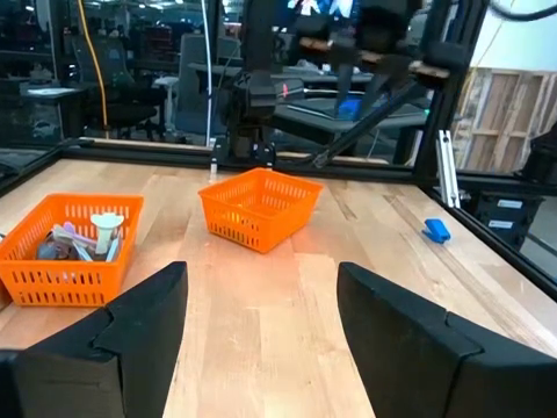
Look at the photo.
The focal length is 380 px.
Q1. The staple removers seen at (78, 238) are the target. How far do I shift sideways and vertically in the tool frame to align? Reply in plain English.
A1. To center the staple removers seen at (78, 238) on the tool axis, the gripper moves 16.8 centimeters to the left and 10.5 centimeters down.

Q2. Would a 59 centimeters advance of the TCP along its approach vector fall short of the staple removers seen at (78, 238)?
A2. nope

